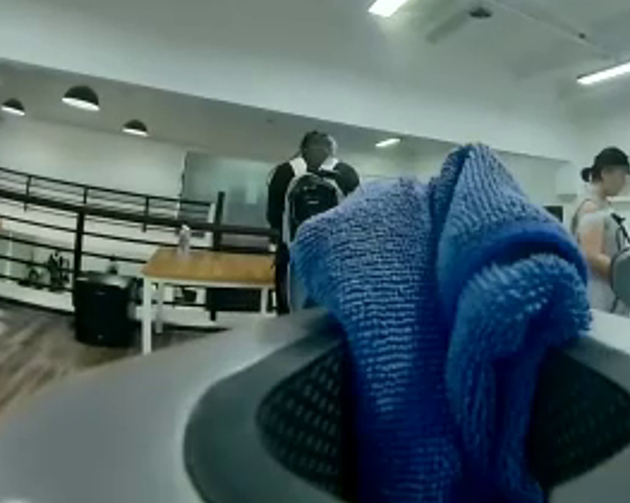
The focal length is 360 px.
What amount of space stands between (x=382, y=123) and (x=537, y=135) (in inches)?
99.10

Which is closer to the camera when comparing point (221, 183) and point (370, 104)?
point (370, 104)

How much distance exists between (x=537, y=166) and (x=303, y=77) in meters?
4.042

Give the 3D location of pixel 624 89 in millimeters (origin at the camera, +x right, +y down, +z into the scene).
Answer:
(4229, -2010, 3423)

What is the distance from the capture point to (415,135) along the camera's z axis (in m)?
3.866

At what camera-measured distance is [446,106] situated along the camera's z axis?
12.741 feet

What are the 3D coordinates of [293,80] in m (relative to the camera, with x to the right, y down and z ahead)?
(-0.290, -1.664, 3.432)

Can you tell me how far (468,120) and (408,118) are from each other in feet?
2.866

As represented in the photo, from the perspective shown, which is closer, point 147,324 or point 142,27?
point 147,324

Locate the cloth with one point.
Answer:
(446,329)

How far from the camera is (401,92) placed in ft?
12.194

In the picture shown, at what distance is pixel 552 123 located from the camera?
433.6 centimetres

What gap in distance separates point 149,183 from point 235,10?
16.298ft

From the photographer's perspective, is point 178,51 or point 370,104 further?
point 370,104

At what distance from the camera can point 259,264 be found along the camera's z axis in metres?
3.159

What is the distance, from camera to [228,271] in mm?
2786

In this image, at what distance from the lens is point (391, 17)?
3492mm

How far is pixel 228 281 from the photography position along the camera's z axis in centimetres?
256.8
